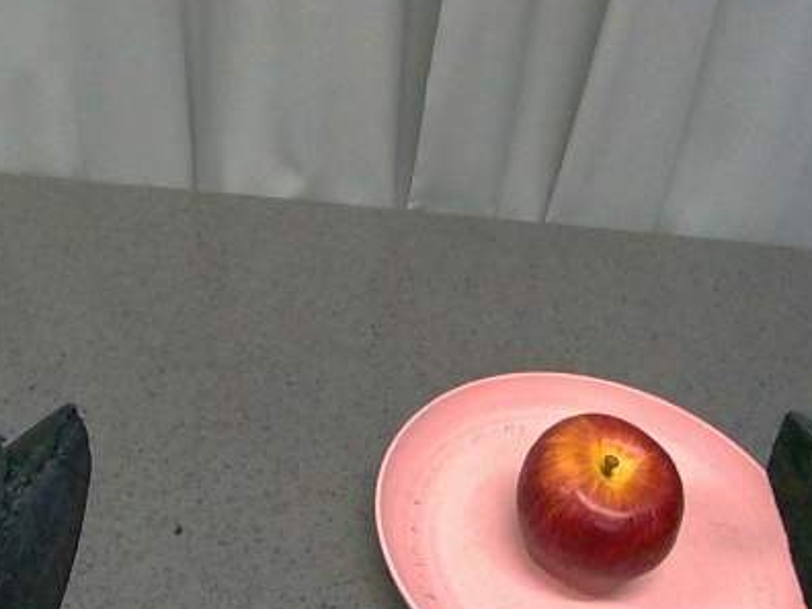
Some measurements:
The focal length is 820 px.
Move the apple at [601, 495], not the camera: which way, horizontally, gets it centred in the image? left
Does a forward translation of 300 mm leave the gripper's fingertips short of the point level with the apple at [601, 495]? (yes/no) no
